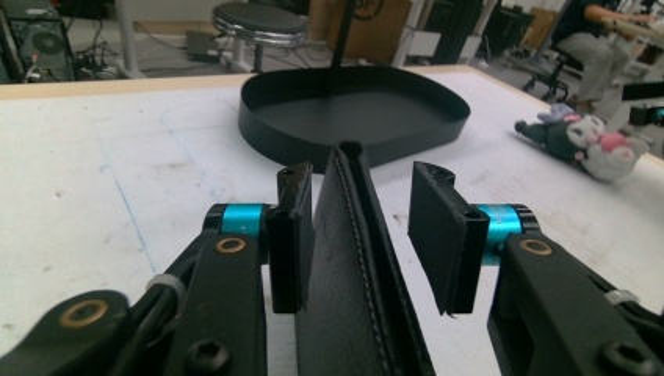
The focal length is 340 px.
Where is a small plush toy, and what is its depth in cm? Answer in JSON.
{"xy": [572, 137], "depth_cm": 40.7}
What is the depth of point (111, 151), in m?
0.258
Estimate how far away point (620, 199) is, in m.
0.386
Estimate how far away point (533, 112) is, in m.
0.570
